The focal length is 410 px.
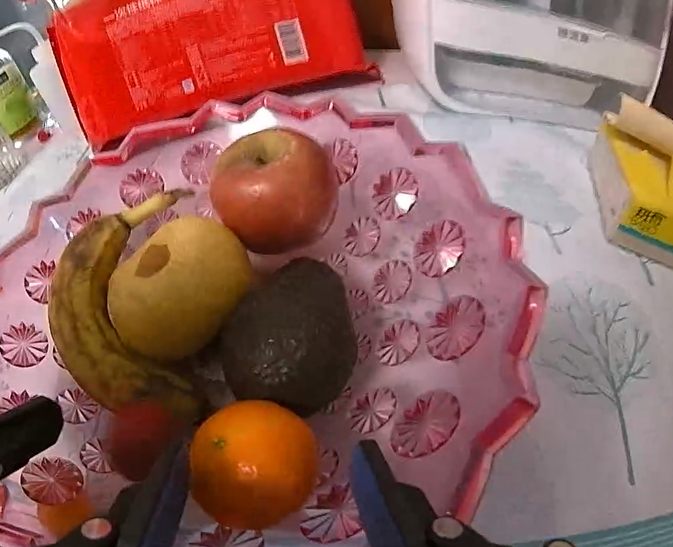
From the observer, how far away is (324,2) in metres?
0.319

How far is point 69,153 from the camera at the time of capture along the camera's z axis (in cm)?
37.7

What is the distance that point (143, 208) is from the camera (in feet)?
0.717

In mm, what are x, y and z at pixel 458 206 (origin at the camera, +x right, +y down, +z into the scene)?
(58, -33, 185)

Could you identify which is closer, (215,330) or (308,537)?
(308,537)

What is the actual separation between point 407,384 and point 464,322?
3.4 centimetres

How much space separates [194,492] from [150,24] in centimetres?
36.3

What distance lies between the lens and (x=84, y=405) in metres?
0.165

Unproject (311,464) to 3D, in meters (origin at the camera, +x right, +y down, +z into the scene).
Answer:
(-0.007, 0.059, 0.116)

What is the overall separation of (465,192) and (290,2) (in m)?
0.262

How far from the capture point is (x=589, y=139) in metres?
0.325

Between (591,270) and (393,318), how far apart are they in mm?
150

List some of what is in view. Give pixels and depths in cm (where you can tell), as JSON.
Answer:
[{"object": "round orange tangerine", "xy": [253, 463], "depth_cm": 10.9}, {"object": "scalloped pink glass fruit tray", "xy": [501, 259]}]

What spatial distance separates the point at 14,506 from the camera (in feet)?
0.319

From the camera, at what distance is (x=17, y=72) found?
1.249 feet

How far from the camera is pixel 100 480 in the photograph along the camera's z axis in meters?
0.133

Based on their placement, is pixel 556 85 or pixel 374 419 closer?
pixel 374 419

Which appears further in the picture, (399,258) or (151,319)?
(399,258)
